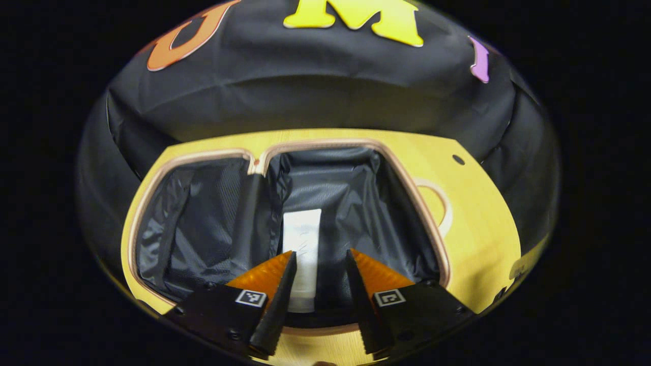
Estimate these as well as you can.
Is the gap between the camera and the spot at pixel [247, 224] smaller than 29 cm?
Yes

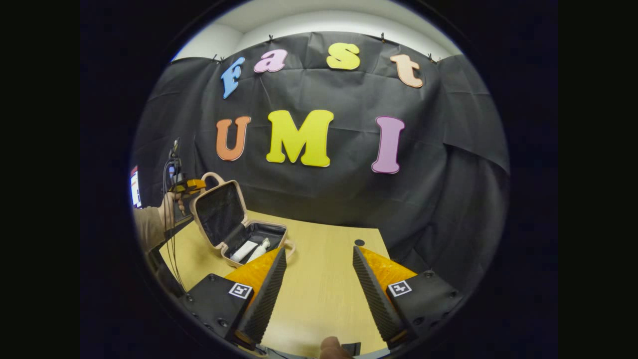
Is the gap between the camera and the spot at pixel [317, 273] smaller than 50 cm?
No

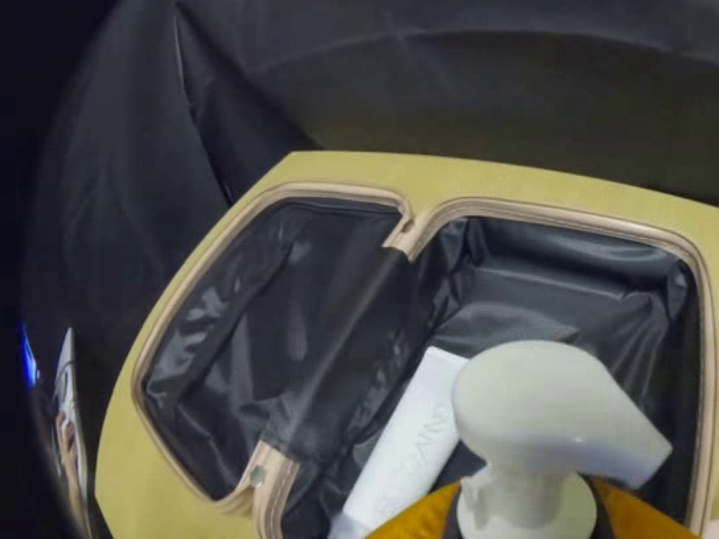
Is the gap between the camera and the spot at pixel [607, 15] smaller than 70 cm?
Yes

